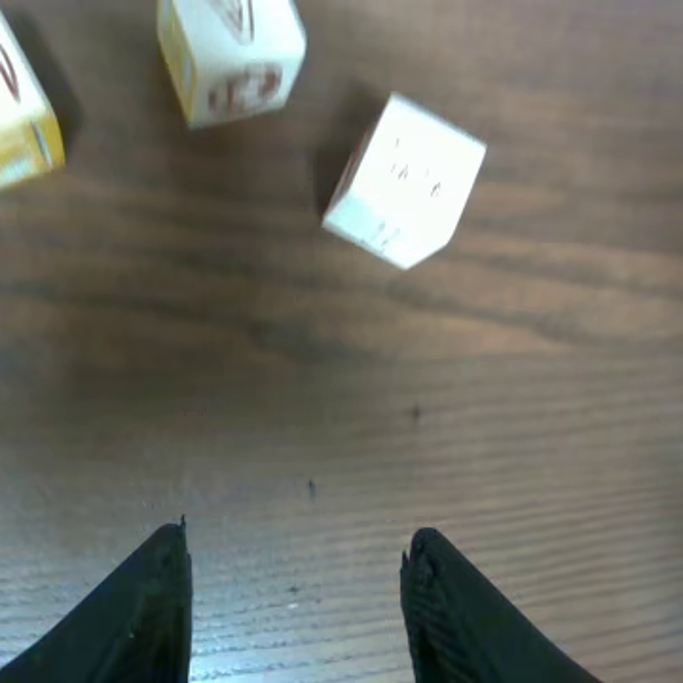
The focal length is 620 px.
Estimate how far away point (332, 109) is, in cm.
19.0
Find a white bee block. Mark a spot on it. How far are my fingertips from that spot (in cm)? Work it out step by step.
Where the fingertips would meet: pixel (292, 560), depth ~ 9.5 cm
White bee block: pixel (405, 186), depth ~ 15.9 cm
Forward = object depth - fingertip depth = 15.9 - 9.5 = 6.4 cm
Right of the fingertips ~ 2.8 cm
Down from the fingertips ~ -7.4 cm
Total distance = sqrt(forward**2 + right**2 + down**2) = sqrt(6.4**2 + 2.8**2 + (-7.4)**2) = 10.2 cm
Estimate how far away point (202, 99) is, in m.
0.166
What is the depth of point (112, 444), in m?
0.162
